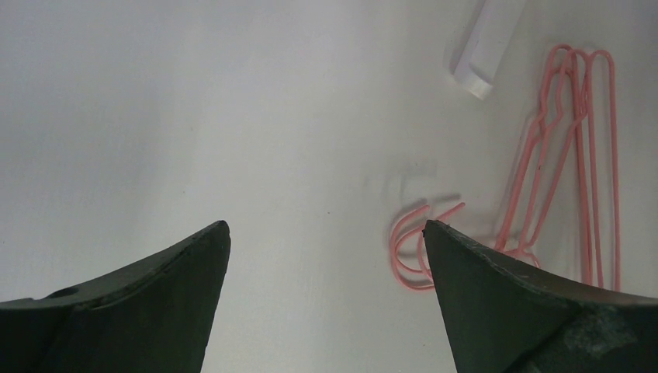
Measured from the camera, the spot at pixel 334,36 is 28.1cm away.
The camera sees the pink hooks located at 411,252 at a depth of 29.8cm.
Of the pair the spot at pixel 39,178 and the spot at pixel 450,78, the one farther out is the spot at pixel 450,78.
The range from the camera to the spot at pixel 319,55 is 27.8cm.
